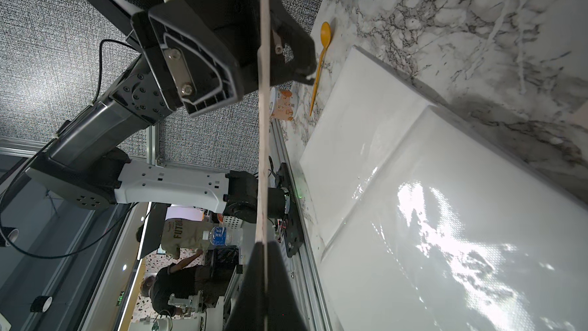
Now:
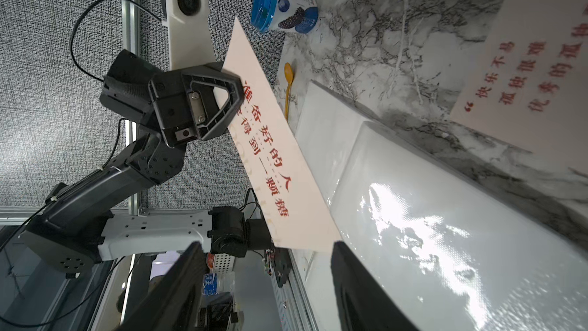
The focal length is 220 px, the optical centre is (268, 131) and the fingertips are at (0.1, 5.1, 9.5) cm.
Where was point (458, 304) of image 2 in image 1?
out of view
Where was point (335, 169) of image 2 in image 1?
[374, 156]
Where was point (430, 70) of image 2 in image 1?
[551, 47]
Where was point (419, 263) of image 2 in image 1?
[480, 291]
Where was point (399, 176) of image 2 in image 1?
[467, 183]
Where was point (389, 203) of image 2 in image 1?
[448, 212]
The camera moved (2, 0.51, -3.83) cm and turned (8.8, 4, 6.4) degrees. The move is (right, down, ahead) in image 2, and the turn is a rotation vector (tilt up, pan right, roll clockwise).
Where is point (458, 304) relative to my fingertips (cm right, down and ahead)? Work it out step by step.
Same point in image 1: out of view, so can't triangulate
Depth ≈ 15.4 cm
Right of the camera ≈ 13.3 cm
Down from the camera ≈ 11.3 cm
From the fingertips = (right, down, depth) − fingertips = (13.3, 11.3, 15.4) − (0.1, 5.1, 9.5) = (13.2, 6.2, 5.9) cm
Between the fingers? no
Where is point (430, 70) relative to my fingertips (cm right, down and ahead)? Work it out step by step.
Same point in image 1: (551, 47)
Lens distortion: small
Without the rotation = (551, 47) rotated by (-8.8, -4, -6.4) degrees = (493, 63)
Disparity in x = 493 − 430 = 63 px
Pixels from centre = 493 − 268 = 225 px
Depth = (focal length × move right − pixels from centre × move ahead) ÷ disparity = (220 × 2 − 225 × (-3.83)) ÷ 63 = (440 − (-861.75)) ÷ 63 = 1301.75 ÷ 63 = 20.7 cm
Right of the camera ≈ 15.3 cm
Down from the camera ≈ -5.3 cm
From the fingertips = (right, down, depth) − fingertips = (15.3, -5.3, 20.7) − (0.1, 5.1, 9.5) = (15.2, -10.4, 11.2) cm
Between the fingers? no
